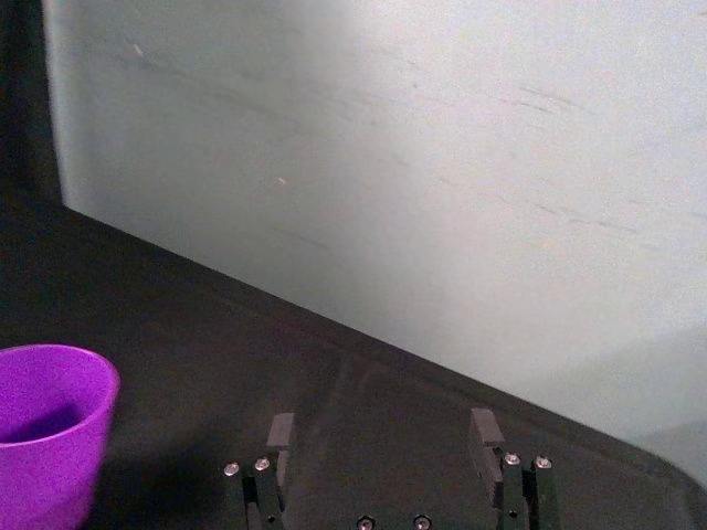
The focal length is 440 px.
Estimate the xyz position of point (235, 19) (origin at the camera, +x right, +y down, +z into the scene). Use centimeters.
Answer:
(-18.6, -39.3, 68.8)

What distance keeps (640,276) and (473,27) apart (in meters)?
0.43

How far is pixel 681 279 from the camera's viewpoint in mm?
613

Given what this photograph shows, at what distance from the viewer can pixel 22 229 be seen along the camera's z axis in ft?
1.52

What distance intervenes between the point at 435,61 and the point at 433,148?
12.2 centimetres

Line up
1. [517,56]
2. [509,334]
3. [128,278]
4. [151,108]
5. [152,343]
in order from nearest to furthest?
[152,343] → [128,278] → [517,56] → [509,334] → [151,108]

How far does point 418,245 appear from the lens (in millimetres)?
714

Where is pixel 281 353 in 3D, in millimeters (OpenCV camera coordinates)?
(-65, 80, 395)

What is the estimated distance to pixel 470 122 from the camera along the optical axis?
24.83 inches

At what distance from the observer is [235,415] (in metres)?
0.32

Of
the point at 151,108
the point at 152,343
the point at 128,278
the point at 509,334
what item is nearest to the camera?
the point at 152,343

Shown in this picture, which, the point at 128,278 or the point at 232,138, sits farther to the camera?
the point at 232,138

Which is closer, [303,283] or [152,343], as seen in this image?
[152,343]

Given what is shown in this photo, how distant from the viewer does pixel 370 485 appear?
0.30m

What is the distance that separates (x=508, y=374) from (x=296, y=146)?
52.6cm

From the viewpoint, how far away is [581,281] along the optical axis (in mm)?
654

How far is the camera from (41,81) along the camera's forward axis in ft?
2.38

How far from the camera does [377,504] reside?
0.29 metres

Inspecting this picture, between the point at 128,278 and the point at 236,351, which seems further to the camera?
the point at 128,278

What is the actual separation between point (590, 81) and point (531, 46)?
89 mm

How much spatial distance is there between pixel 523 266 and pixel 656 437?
1.176 feet

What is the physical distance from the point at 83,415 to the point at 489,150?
587 mm

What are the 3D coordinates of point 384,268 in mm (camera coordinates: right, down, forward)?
(55, 5, 744)
